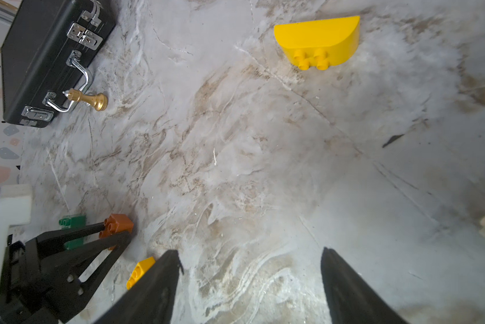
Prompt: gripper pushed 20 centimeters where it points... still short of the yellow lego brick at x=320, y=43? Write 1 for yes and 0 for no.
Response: 0

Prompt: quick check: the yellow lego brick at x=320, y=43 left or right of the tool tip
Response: Right.

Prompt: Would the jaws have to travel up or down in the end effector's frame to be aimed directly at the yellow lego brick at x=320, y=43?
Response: Up.

